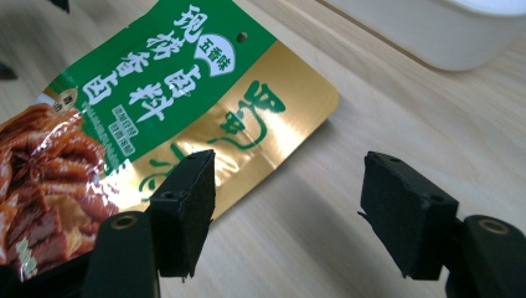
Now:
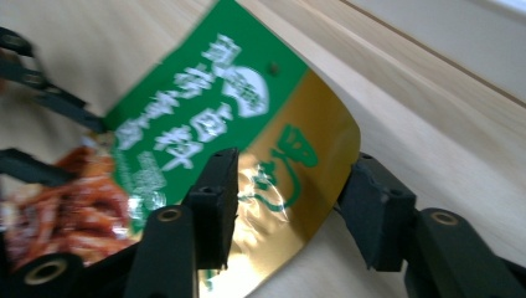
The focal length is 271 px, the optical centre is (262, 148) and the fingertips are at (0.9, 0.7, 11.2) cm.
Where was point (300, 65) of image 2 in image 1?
[269, 36]
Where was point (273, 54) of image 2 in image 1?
[242, 25]
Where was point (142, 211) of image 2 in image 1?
[116, 158]
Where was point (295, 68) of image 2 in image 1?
[264, 39]
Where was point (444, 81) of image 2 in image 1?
[371, 48]
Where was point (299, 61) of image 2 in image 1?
[268, 33]
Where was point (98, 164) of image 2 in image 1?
[63, 119]
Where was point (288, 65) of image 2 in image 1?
[256, 35]
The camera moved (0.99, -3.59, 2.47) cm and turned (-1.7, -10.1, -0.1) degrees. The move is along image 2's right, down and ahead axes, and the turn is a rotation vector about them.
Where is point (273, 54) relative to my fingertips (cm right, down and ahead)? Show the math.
In image 1: (242, 25)
Lens distortion: small
Without the rotation = (242, 25) rotated by (1.7, 10.1, 0.1) degrees = (290, 15)
Parallax in y = 15 - 54 = -39 px
Pixels from centre = 15 - 148 = -133 px
Depth = (focal length * move down - pixels from centre * move ahead) / parallax = (271 * (-3.59) - (-133) * 2.47) / (-39) = (-972.89 - (-328.51)) / (-39) = -644.38 / (-39) = 16.5 cm
Right of the camera = (x - centre x) * depth / focal length = (273 - 262) * 16.5 / 271 = 0.7 cm
Down from the camera = (y - centre y) * depth / focal length = (54 - 148) * 16.5 / 271 = -5.7 cm
From the fingertips = (right, down, depth) - fingertips = (0.7, -5.7, 16.5) - (0.9, 0.7, 11.2) = (-0.2, -6.4, 5.3) cm
Would the fingertips close on that exact spot? no
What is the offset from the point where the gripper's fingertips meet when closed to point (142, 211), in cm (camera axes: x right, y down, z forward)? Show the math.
In image 1: (116, 158)
Lens distortion: small
Without the rotation = (116, 158) rotated by (1.7, 10.1, 0.1) degrees = (173, 149)
Parallax in y = 149 - 211 = -62 px
Pixels from centre = 149 - 148 = 1 px
Depth = (focal length * move down - pixels from centre * move ahead) / parallax = (271 * (-3.59) - 1 * 2.47) / (-62) = (-972.89 - 2.47) / (-62) = -975.36 / (-62) = 15.7 cm
Right of the camera = (x - centre x) * depth / focal length = (142 - 262) * 15.7 / 271 = -7.0 cm
Down from the camera = (y - centre y) * depth / focal length = (211 - 148) * 15.7 / 271 = 3.6 cm
From the fingertips = (right, down, depth) - fingertips = (-7.0, 3.6, 15.7) - (0.9, 0.7, 11.2) = (-7.9, 2.9, 4.5) cm
Would the fingertips close on that exact spot? no
